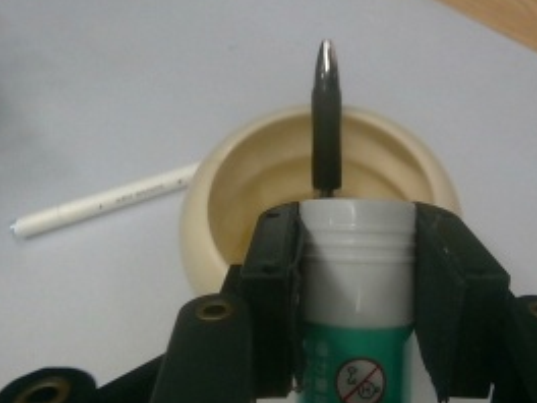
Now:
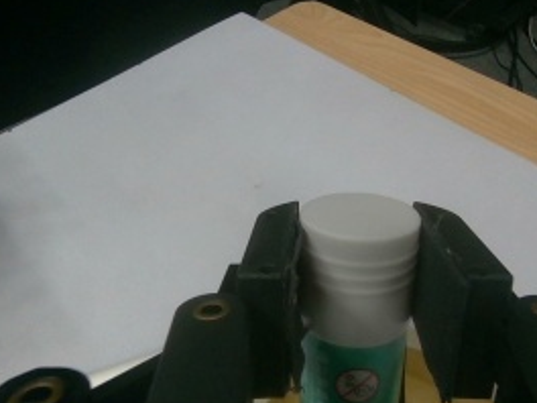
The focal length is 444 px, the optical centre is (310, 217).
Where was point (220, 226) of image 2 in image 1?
[198, 81]
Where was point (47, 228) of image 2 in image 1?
[34, 85]
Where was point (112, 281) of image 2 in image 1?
[100, 128]
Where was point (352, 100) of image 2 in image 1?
out of view
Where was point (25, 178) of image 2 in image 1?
[7, 41]
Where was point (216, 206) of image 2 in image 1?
[194, 64]
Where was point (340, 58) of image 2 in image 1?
out of view
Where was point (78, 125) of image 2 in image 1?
out of view
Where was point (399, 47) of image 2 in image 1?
out of view
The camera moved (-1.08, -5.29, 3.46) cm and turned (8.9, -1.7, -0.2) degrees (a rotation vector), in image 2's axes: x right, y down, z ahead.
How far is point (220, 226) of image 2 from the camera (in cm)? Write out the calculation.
In image 1: (198, 81)
Lens distortion: small
Corrected for the turn = (198, 81) rotated by (-8.9, 1.7, 0.2) degrees = (216, 154)
Disparity in y = 154 - 226 = -72 px
Pixels from centre = 154 - 217 = -63 px
Depth = (focal length * move down - pixels from centre * move ahead) / disparity = (444 * (-5.29) - (-63) * 3.46) / (-72) = (-2348.76 - (-217.98)) / (-72) = -2130.78 / (-72) = 29.6 cm
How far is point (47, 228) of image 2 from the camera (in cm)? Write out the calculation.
In image 1: (34, 85)
Lens distortion: small
Corrected for the turn = (34, 85) rotated by (-8.9, 1.7, 0.2) degrees = (61, 158)
Disparity in y = 158 - 228 = -70 px
Pixels from centre = 158 - 217 = -59 px
Depth = (focal length * move down - pixels from centre * move ahead) / disparity = (444 * (-5.29) - (-59) * 3.46) / (-70) = (-2348.76 - (-204.14)) / (-70) = -2144.62 / (-70) = 30.6 cm
